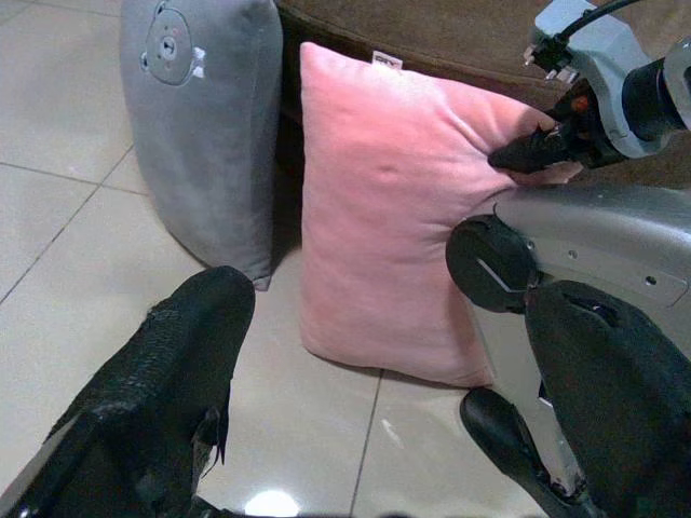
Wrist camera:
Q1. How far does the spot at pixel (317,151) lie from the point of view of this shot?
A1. 438 mm.

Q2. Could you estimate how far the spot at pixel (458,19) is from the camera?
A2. 400 mm.

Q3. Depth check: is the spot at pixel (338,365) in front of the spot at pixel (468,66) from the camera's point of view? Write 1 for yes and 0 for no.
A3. 0

